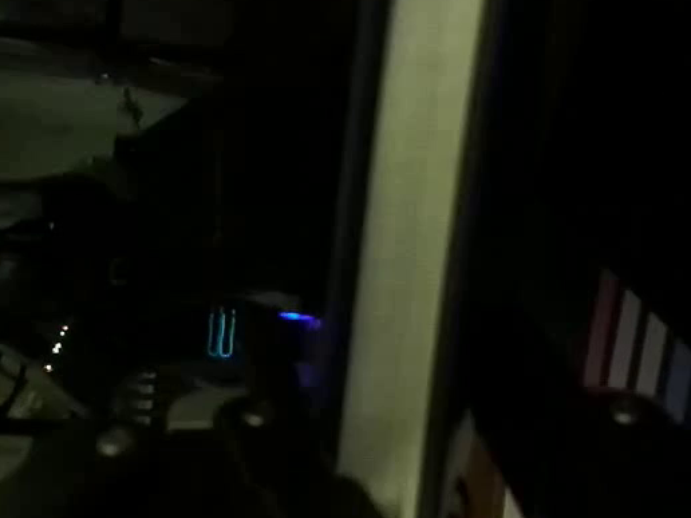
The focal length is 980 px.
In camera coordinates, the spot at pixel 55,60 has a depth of 62.5 inches.
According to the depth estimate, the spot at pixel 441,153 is 5.9 inches from the camera.
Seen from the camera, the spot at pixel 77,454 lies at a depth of 4.4 inches.
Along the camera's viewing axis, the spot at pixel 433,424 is 6.1 inches out.
